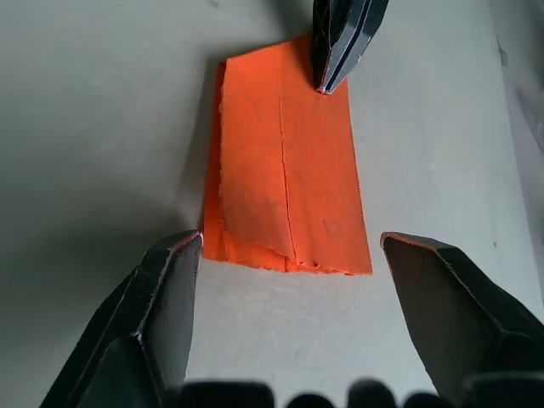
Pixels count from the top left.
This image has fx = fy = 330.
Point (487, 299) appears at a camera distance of 63 mm.
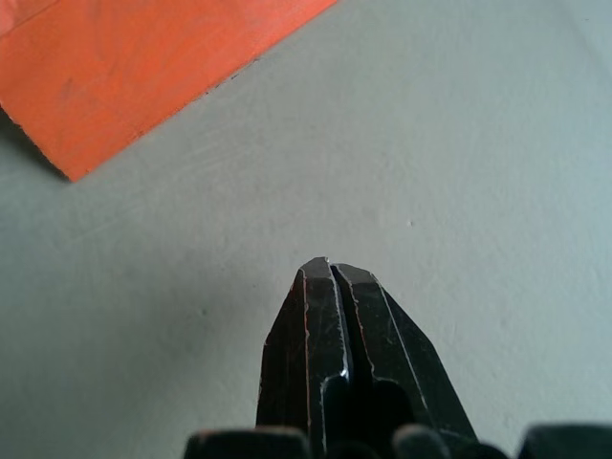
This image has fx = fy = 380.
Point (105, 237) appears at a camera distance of 113 mm.
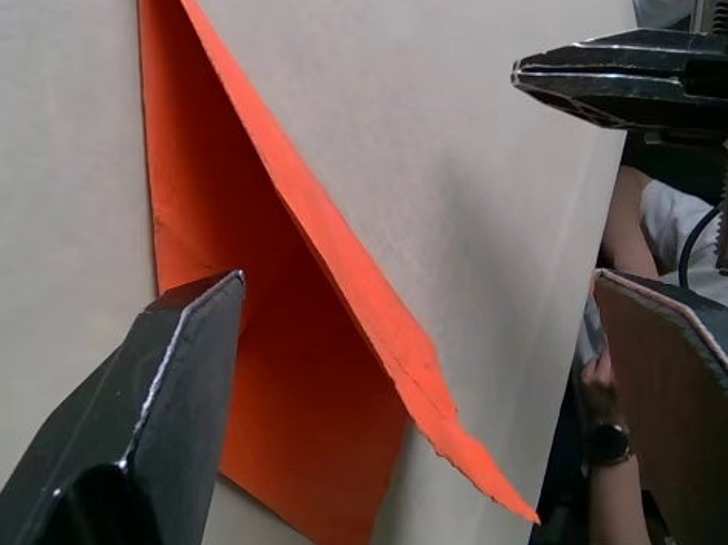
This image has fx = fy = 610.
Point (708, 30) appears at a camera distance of 218 mm.
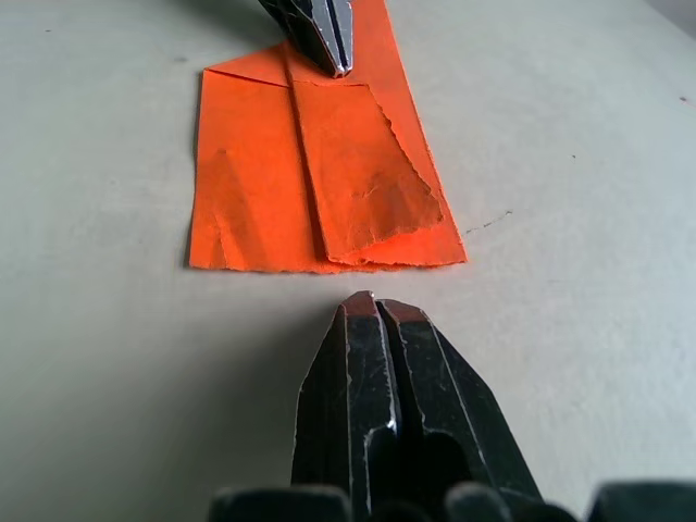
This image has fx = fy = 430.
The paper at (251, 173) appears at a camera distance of 127 mm.
